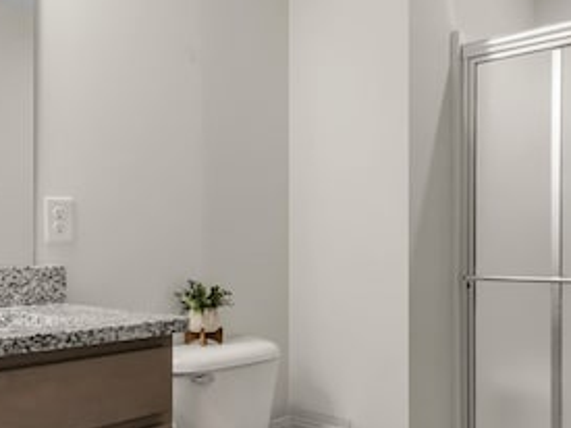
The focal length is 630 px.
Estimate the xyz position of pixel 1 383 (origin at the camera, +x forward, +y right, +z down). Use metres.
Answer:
(1.12, -0.49, 0.29)

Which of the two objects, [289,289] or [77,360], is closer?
[77,360]

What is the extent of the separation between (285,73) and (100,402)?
1.62 metres

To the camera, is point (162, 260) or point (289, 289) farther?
point (289, 289)

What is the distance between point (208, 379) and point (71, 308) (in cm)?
43

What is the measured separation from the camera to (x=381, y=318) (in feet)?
7.24

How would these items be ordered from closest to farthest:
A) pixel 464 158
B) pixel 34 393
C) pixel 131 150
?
pixel 34 393 < pixel 131 150 < pixel 464 158

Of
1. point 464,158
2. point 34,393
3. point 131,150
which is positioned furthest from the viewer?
point 464,158

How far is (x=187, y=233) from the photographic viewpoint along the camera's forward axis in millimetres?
2147

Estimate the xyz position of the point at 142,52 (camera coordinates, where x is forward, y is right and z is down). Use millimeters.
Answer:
(2049, -441, -499)

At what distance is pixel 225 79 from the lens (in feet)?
7.54

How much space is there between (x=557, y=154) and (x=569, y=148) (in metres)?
0.05

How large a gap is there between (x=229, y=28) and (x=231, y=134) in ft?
1.24

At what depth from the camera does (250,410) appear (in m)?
1.93

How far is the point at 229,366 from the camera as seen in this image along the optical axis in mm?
1854

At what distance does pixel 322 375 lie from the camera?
2391 mm

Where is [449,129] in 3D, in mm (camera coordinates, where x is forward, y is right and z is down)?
(2412, 638, -321)

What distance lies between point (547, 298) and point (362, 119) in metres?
0.93

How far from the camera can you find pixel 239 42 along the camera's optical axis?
2363 mm

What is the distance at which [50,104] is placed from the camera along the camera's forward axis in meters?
1.83

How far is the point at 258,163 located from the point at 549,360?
4.24 ft

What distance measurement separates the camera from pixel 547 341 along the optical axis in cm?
221
